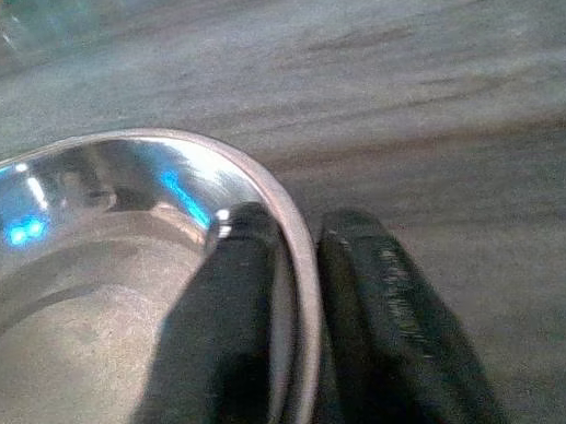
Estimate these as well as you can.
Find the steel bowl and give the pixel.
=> column 69, row 332
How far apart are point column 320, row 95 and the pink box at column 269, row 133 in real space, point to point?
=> I can't answer that: there isn't a pink box in the photo.
